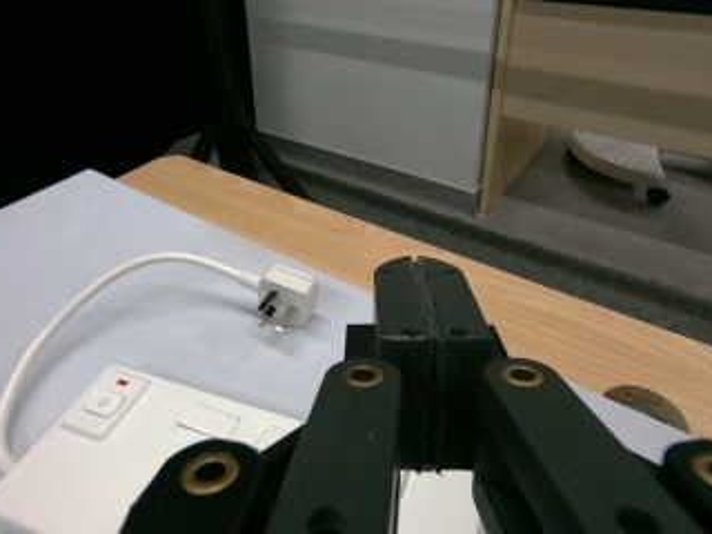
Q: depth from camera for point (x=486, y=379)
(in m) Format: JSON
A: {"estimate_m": 0.07}
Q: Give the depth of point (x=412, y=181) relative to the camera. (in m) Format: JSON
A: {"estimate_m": 1.58}
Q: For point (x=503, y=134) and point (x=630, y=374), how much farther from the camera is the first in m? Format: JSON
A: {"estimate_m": 1.09}
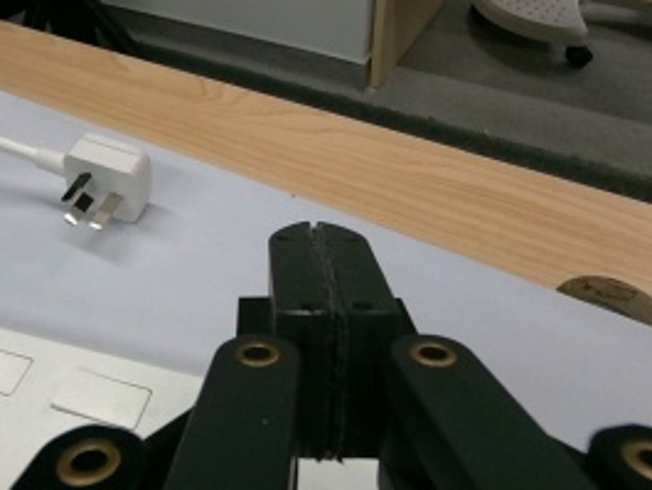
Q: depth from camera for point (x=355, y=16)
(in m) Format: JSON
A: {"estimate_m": 1.31}
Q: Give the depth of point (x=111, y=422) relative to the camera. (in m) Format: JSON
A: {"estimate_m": 0.16}
